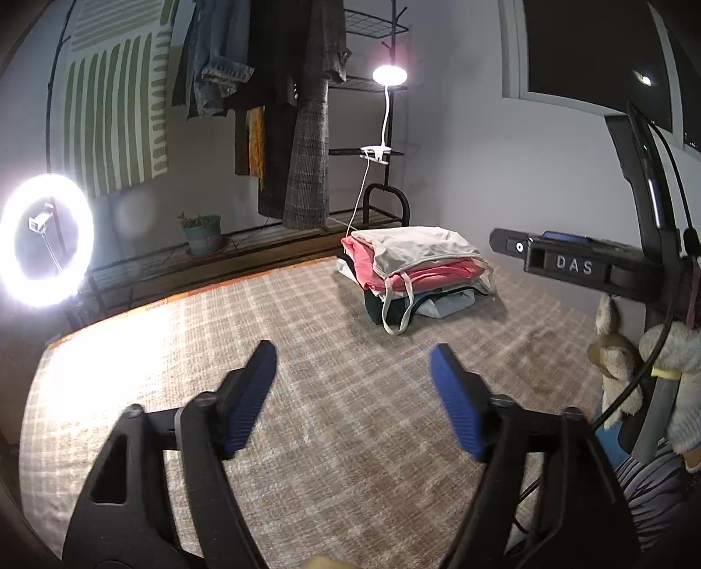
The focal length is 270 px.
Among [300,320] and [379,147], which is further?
[379,147]

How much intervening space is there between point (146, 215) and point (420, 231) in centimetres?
139.4

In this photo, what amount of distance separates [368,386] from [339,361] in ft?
0.196

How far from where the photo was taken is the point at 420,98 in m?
1.320

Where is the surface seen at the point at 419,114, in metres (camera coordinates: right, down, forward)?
(0.403, -0.979, 1.371)

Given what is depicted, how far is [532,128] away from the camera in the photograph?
0.852 metres

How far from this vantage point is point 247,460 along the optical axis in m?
0.229

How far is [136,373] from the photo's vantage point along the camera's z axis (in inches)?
12.31

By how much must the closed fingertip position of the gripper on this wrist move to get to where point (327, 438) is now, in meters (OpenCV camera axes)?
(-0.026, 0.144, 0.133)

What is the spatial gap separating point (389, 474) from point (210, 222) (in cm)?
94.9

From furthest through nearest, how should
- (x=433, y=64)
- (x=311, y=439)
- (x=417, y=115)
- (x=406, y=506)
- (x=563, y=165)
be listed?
1. (x=417, y=115)
2. (x=433, y=64)
3. (x=563, y=165)
4. (x=311, y=439)
5. (x=406, y=506)

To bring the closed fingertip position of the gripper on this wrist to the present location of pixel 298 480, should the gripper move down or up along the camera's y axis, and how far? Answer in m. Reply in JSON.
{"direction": "down", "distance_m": 0.173}

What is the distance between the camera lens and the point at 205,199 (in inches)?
51.07

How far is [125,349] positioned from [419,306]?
0.549 metres

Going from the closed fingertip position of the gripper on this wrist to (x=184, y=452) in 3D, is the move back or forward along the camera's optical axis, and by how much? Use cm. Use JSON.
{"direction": "back", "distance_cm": 8.1}

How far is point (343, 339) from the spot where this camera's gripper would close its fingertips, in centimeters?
29.2

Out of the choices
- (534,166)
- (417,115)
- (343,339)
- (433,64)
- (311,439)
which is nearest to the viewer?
(311,439)

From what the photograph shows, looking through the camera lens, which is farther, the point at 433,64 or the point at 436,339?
the point at 433,64

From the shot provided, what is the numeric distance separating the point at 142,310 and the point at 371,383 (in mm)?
496

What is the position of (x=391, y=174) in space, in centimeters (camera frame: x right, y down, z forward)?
(27.3, -70.7, 174.4)

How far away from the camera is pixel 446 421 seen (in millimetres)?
282

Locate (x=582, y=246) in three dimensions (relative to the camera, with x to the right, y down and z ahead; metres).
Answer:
(0.123, -0.017, 0.105)

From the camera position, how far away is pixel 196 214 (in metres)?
1.311

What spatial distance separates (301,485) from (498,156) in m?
1.375

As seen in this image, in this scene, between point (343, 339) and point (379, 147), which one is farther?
point (379, 147)

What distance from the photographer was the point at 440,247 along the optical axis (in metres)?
0.533

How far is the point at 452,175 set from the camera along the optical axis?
4.377ft
